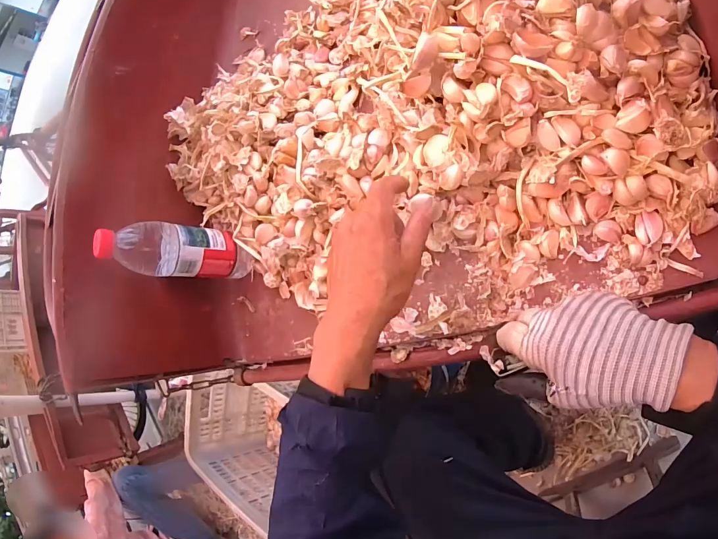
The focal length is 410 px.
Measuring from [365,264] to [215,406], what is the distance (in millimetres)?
890

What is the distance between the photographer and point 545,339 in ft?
0.790

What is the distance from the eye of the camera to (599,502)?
23.44 inches

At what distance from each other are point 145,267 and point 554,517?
0.534 m

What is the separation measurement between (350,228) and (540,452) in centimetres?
58.6

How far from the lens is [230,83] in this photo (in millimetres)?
519

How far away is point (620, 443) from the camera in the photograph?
22.99 inches

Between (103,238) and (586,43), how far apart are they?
495 millimetres

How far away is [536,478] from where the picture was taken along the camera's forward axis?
0.684 meters

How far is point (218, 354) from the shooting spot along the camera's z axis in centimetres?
53.9

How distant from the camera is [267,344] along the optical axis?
536mm

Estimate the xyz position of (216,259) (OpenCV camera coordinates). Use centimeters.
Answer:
(-18.3, -1.1, 49.5)

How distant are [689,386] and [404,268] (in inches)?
8.54

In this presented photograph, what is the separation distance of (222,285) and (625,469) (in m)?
0.753

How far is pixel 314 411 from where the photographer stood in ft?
0.856

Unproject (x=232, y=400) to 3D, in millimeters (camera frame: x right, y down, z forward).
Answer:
(-372, 365, 1081)

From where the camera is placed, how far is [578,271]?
0.307m

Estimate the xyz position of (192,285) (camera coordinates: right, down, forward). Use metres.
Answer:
(-0.214, 0.021, 0.486)
